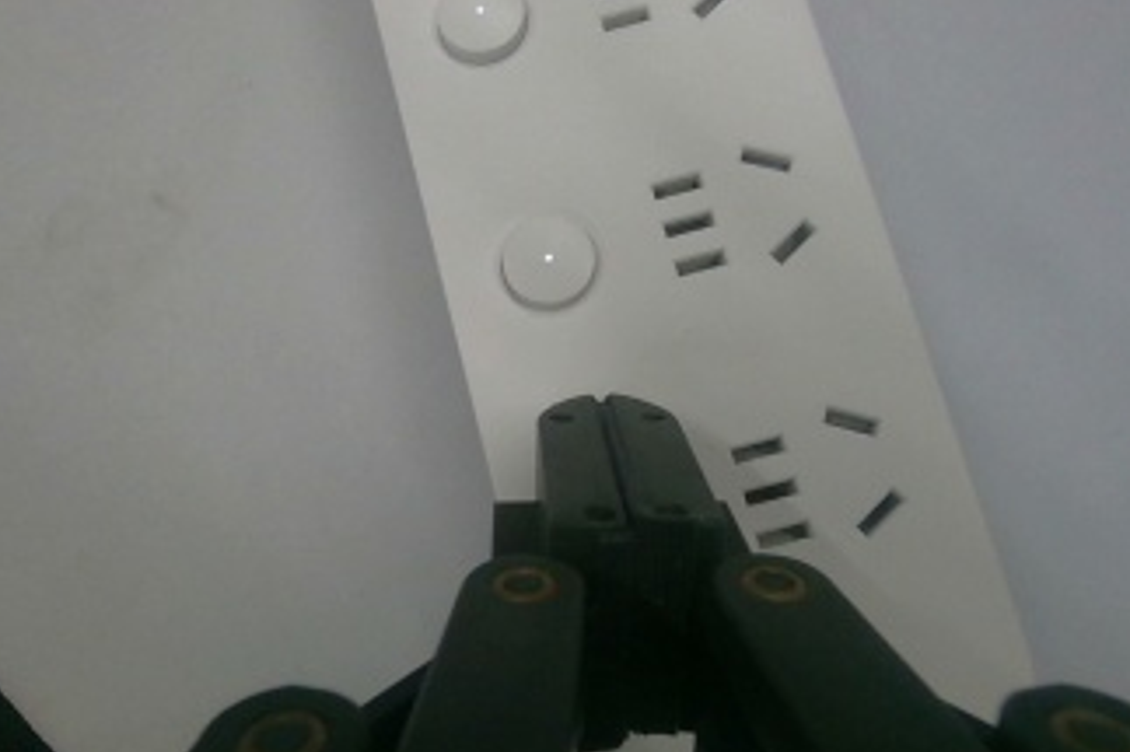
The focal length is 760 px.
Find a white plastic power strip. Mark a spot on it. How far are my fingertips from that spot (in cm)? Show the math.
Where the fingertips would meet: at (576, 456), depth ≈ 11.2 cm
White plastic power strip: at (669, 271), depth ≈ 11.4 cm
Ahead = object depth − fingertip depth = 11.4 − 11.2 = 0.2 cm
Right of the fingertips ≈ 1.4 cm
Down from the fingertips ≈ -2.8 cm
Total distance = √(ahead² + right² + down²) = √(0.2² + 1.4² + (-2.8)²) = 3.1 cm
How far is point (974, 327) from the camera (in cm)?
14.4
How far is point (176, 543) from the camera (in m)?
0.144
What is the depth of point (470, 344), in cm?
11.6
